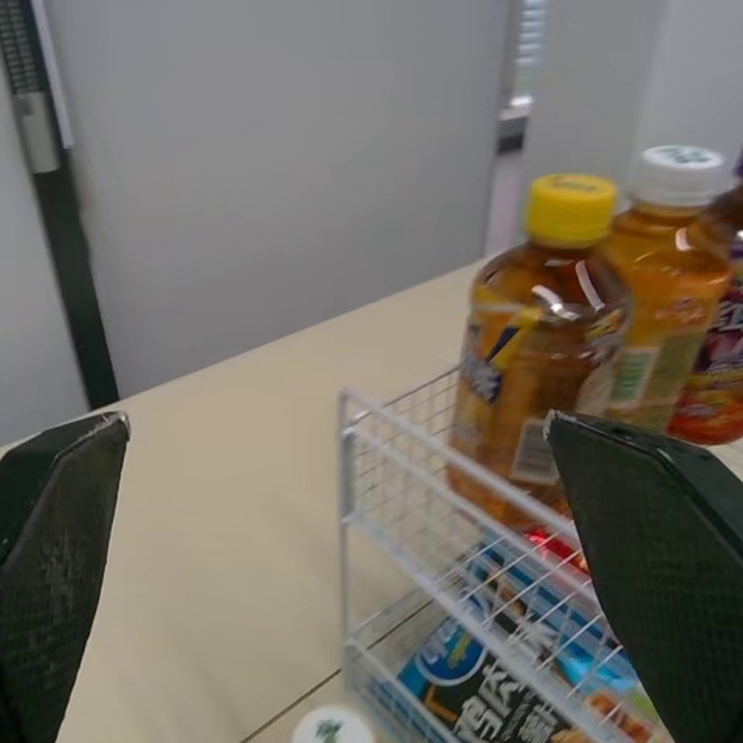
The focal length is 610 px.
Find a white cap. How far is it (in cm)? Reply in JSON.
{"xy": [675, 174], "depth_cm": 22.6}
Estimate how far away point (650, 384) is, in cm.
26.7
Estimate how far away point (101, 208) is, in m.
0.71
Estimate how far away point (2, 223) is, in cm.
61.8
